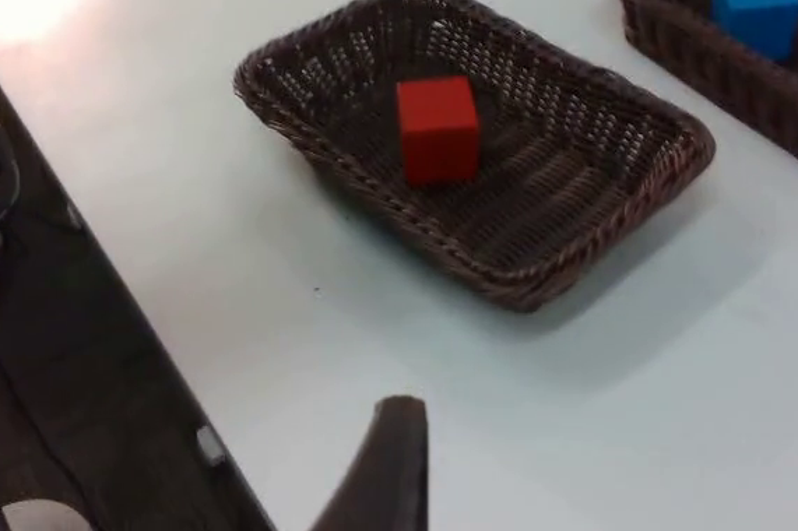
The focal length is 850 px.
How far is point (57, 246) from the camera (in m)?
1.631
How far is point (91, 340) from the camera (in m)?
1.469
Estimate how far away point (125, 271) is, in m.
0.539
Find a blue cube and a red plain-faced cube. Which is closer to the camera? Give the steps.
Blue cube: at (758, 9), depth ≈ 61.3 cm
Red plain-faced cube: at (438, 113), depth ≈ 54.9 cm
Comparison: 54.9 < 61.3
Answer: red plain-faced cube
